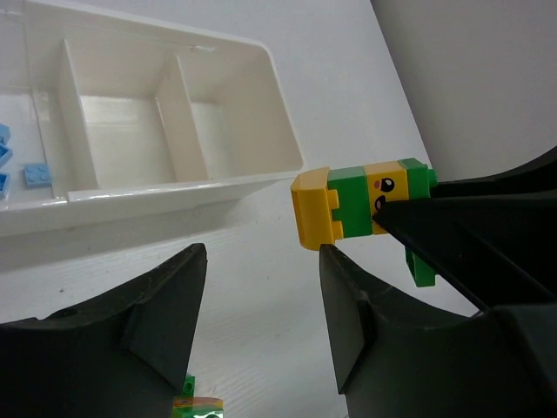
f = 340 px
Should the hand be moved left or right to match up with the light blue lego at (4, 137)? Reply in plain English.
Answer:
I'd say left.
How far is the light blue lego at (4, 137) in front of your fingers, counting only the gripper's forward direction? Reply in plain English.
Answer:
Around 0.123 m to go.
Lateral offset, tool tip to the white tray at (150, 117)? Reply in plain English.
Answer:
Maybe 0.124 m to the left.
How far does the hand have to reach forward to get level with the white tray? Reply in plain English.
Answer:
Around 0.208 m forward.
